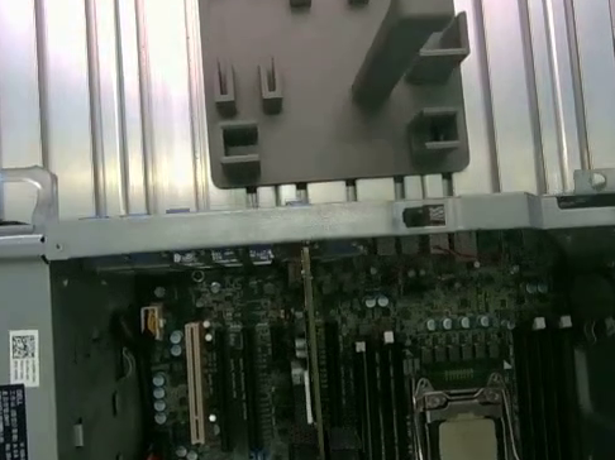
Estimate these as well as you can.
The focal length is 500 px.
How far is the point at (230, 423) located from the point at (198, 379) (cm)?
=> approximately 4.4 centimetres
What's the z-distance of the point at (484, 425) from the camera (cm)?
=> approximately 36.8 centimetres
the depth at the point at (198, 379) (cm)?
=> approximately 34.8 centimetres
If I drew a straight line from the point at (360, 180) to the point at (484, 425), how long would it be (cm)?
=> approximately 20.9 centimetres
So how far away from us is the point at (303, 326) in this picture (cm)?
=> approximately 37.3 centimetres
Which object lies further away from the lens, the point at (360, 180) or the point at (155, 307)?
=> the point at (360, 180)
the depth at the point at (230, 423) (cm)?
=> approximately 35.9 centimetres
